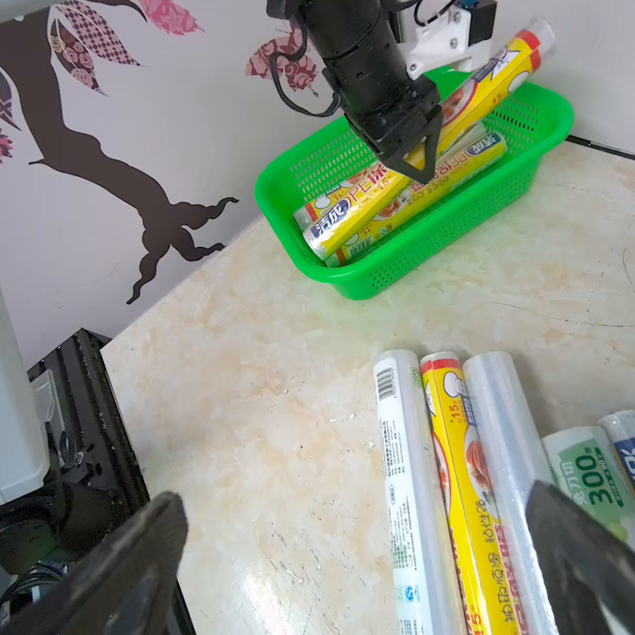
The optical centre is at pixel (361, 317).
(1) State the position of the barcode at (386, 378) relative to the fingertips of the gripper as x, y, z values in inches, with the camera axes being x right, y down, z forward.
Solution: 1.2, 0.6, 10.0
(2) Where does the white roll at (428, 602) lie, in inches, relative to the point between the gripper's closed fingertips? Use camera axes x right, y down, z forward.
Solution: 2.0, 5.6, 6.0
